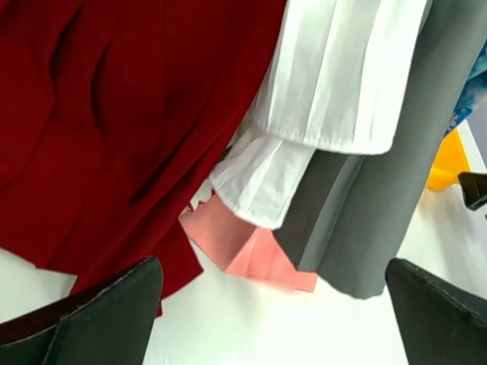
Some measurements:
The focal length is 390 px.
The red cloth seen at x=91, y=97: left or right of the hand?
Answer:
left
tcp to the red cloth seen at x=91, y=97 along the approach axis, how far
Answer in cm. Leave out the unit.
Answer:
20.6
